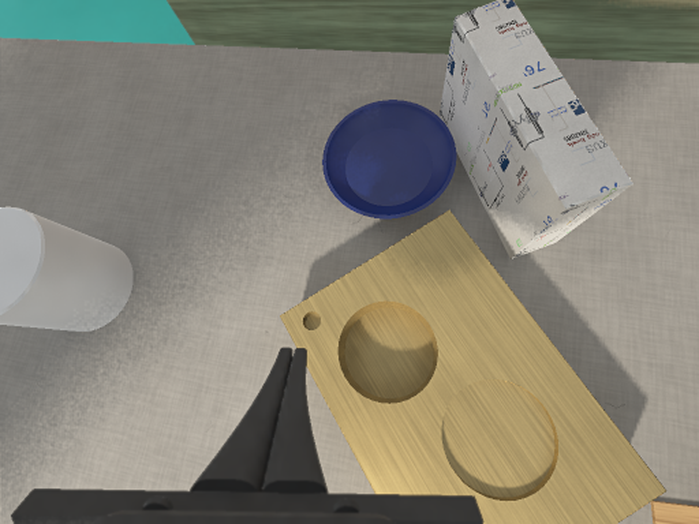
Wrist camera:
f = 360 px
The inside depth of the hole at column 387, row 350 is 2 cm.
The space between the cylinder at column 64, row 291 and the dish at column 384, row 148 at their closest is 14 cm.
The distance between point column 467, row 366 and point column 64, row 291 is 20 cm.
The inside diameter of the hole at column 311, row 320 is 1 cm.
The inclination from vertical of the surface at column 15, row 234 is 90 deg.
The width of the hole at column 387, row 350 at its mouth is 5 cm.
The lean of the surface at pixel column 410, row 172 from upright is 90 deg.
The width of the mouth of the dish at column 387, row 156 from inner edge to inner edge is 7 cm.
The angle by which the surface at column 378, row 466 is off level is 0 deg.
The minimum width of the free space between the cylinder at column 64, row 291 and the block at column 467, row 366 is 11 cm.
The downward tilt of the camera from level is 73 deg.
